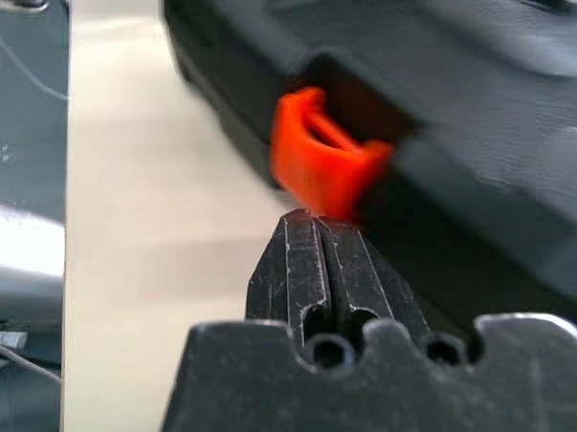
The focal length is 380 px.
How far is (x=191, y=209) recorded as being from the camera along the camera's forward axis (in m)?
0.131

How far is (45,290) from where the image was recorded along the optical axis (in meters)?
0.308

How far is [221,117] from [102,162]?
0.049m

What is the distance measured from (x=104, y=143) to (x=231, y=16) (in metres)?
0.070

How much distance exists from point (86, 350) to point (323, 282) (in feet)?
0.236

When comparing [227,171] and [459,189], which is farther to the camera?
[227,171]

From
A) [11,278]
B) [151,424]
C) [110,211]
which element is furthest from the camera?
[11,278]

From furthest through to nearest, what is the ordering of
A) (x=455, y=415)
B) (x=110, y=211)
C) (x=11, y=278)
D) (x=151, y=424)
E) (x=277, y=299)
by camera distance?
1. (x=11, y=278)
2. (x=110, y=211)
3. (x=151, y=424)
4. (x=277, y=299)
5. (x=455, y=415)

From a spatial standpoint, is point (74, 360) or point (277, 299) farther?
point (74, 360)

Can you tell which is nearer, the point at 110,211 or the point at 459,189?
the point at 459,189

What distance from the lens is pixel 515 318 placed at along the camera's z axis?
0.191 ft

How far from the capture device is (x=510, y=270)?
0.260 feet

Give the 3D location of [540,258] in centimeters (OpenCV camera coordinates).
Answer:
(5.3, 0.9, 7.9)

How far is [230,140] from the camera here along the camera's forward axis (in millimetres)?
151

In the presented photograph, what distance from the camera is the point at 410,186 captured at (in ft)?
0.276

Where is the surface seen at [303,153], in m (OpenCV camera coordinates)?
(0.004, -0.016, 0.099)

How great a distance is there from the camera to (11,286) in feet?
0.940

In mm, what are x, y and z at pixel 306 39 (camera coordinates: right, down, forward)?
(5, -50, 107)

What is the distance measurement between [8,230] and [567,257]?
35.3 centimetres

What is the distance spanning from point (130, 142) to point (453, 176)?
4.67 inches

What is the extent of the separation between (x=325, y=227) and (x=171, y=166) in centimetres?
7.6

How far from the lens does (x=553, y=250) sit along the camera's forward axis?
8.0 centimetres

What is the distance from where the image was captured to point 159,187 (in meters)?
0.136
